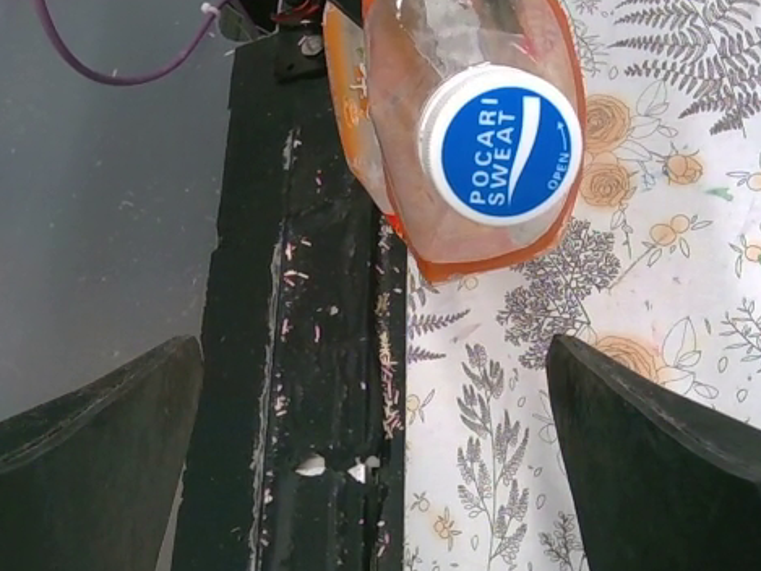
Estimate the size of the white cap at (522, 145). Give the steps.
Real size ≈ 3.1 cm
Endpoints: (419, 145), (581, 145)
Apparent size = 581 - 419 = 162 px
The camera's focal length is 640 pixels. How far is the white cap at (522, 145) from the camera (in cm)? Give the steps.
Depth = focal length * real size / apparent size = 640 * 3.1 / 162 = 12.2 cm
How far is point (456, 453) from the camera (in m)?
0.321
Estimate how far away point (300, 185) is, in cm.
43.7
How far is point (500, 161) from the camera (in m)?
0.120
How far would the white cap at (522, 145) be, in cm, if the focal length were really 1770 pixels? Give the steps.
Depth = focal length * real size / apparent size = 1770 * 3.1 / 162 = 33.9 cm
